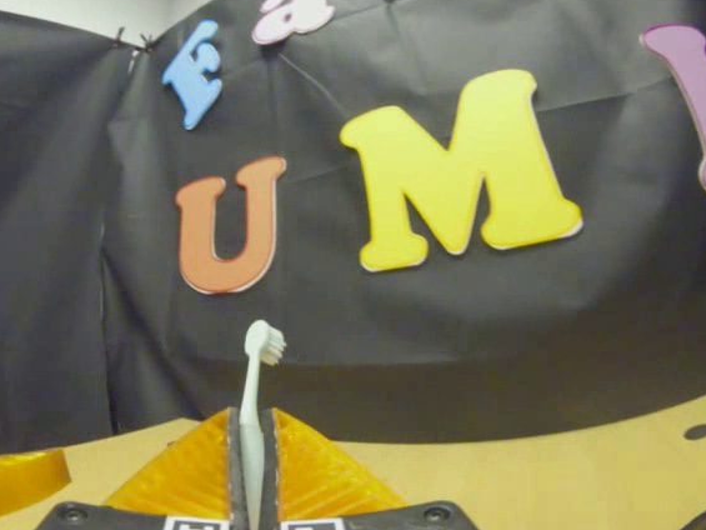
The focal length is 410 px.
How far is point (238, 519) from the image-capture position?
76mm

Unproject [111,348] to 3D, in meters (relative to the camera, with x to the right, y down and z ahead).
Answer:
(-0.665, 0.286, 0.972)

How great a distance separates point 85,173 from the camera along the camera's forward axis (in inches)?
40.90

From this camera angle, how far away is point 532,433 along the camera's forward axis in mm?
516

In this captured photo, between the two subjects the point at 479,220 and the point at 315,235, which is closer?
the point at 479,220

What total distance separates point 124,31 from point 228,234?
1261 mm

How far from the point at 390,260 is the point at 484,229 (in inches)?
6.38

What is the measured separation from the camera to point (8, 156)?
807mm

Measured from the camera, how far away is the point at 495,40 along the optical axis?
586 mm

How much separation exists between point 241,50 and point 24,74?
773mm

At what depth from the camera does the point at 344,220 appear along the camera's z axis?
27.67 inches

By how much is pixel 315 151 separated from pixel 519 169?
1.294ft

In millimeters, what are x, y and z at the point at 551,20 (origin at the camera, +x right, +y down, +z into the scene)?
(393, -464, 524)

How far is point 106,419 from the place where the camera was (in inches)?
36.21

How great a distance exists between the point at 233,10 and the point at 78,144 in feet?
2.319

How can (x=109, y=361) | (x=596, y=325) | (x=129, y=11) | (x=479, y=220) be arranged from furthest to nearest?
(x=129, y=11), (x=109, y=361), (x=479, y=220), (x=596, y=325)

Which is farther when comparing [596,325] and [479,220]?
[479,220]

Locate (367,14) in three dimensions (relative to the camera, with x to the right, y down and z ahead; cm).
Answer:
(6.8, -61.5, 72.8)

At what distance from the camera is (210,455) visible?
10.7 centimetres

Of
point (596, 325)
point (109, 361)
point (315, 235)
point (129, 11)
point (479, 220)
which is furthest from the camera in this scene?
point (129, 11)

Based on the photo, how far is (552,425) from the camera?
499 mm

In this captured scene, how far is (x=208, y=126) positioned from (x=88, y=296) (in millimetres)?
650
